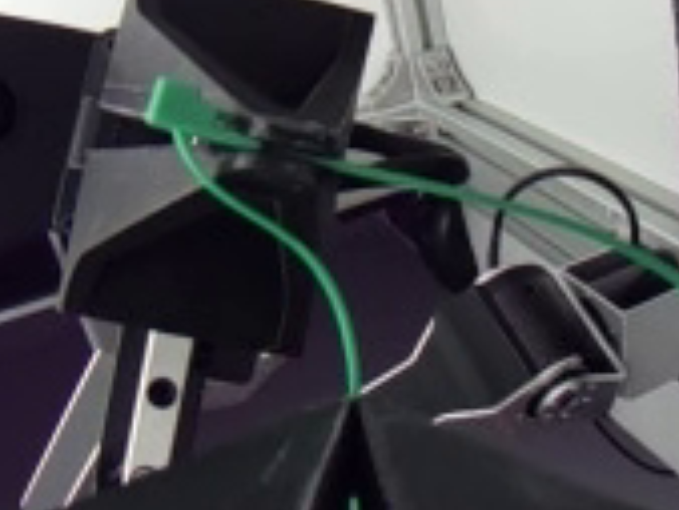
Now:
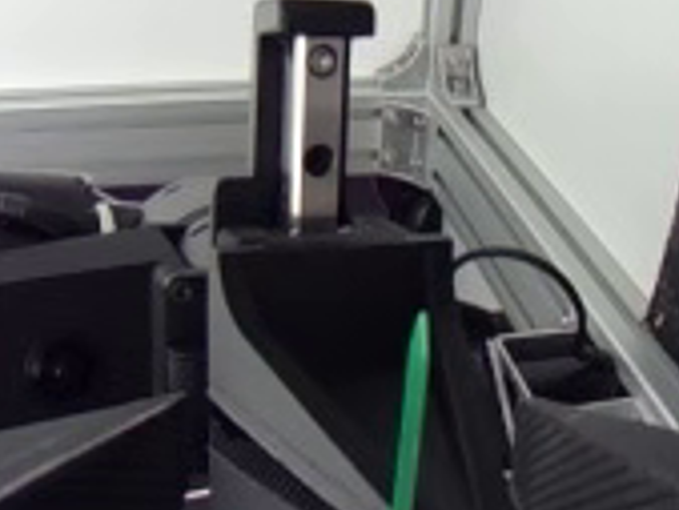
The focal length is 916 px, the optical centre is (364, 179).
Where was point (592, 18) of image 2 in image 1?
out of view
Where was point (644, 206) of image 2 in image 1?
[652, 114]
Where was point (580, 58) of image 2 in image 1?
[550, 10]
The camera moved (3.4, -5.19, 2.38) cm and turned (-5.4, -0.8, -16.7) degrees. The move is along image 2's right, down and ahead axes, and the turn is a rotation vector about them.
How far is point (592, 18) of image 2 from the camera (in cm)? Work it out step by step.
In image 1: out of view, so can't triangulate
Depth ≈ 56.1 cm
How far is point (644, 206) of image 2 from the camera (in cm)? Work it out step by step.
In image 1: (652, 114)
Lens distortion: too large to triangulate
Depth ≈ 51.1 cm
